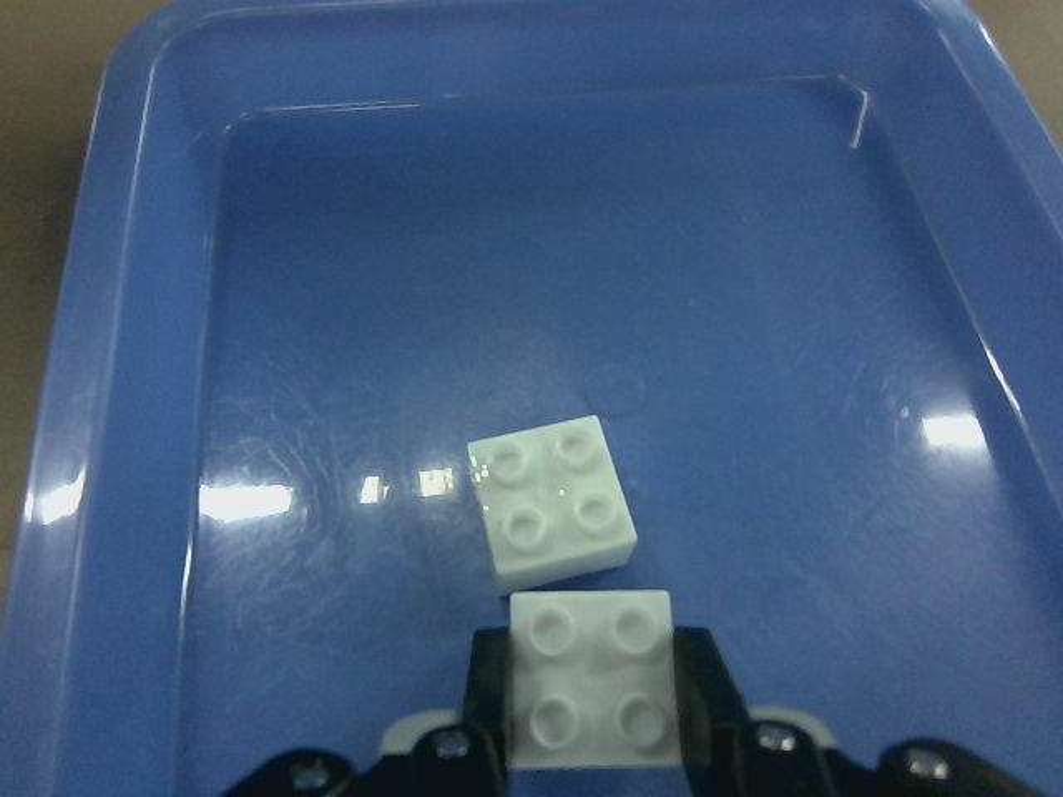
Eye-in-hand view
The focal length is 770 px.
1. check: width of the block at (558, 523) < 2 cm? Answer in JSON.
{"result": false}
